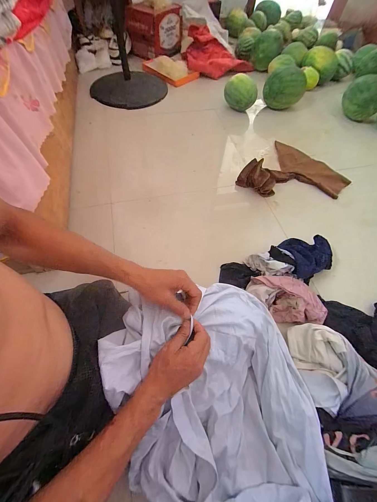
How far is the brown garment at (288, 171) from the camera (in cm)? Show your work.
Endpoints: (251, 160), (338, 197)
Actual size ≈ 39.0 cm
Size in pixels = √((338 - 251)² + (197 - 160)²) = 95 px
Focal length ≈ 200 px
Distance = focal length × actual size / size in pixels = 200 × 39.0 / 95 = 82.1 cm
